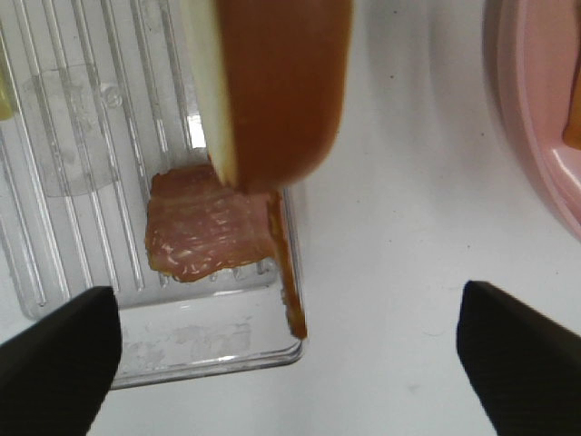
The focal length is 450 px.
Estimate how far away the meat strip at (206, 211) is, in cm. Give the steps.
Real size: about 4.6 cm
Edge pixels: (203, 163), (212, 274)
Size in the image = sqrt((212 - 203)^2 + (274 - 163)^2) = 111 px
Depth = focal length * real size / size in the image = 450 * 4.6 / 111 = 18.6 cm
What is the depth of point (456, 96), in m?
0.195
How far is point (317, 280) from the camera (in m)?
0.209
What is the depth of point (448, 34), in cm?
18.9
